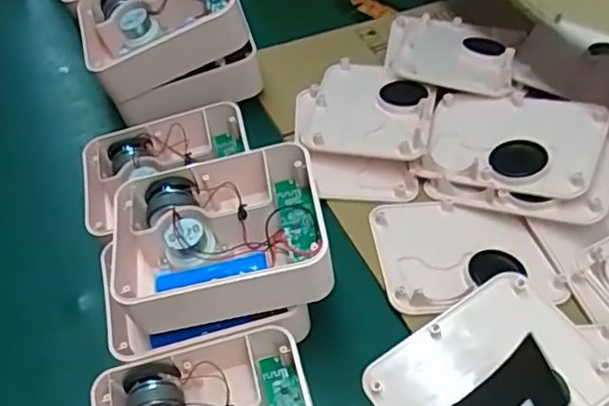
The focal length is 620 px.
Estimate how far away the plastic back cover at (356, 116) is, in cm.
51.9
